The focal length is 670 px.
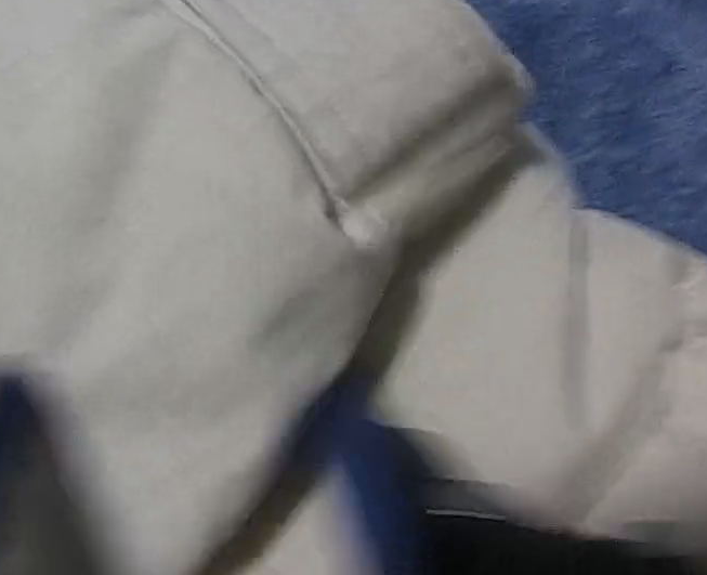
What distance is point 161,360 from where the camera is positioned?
10.6 centimetres

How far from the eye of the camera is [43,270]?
111 mm

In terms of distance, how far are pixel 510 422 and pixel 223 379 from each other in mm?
60

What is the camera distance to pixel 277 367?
0.361 feet

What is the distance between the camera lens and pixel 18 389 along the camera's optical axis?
0.317ft

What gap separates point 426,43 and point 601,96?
0.09 meters

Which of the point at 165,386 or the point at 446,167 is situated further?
the point at 446,167

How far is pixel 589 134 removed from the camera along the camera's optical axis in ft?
0.61

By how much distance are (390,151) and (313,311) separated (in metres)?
0.03

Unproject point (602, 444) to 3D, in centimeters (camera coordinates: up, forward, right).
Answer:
(-3.2, 12.7, 5.2)

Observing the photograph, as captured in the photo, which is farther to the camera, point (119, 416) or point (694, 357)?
point (694, 357)

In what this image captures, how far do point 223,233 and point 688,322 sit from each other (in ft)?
0.34

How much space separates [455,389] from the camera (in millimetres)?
134

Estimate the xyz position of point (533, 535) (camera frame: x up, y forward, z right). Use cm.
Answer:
(-2.9, 7.5, 2.3)

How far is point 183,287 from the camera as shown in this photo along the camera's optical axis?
0.11 m

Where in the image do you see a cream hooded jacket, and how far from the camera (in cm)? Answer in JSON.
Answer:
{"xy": [69, 238], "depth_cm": 11.3}

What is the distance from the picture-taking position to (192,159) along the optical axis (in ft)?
0.38
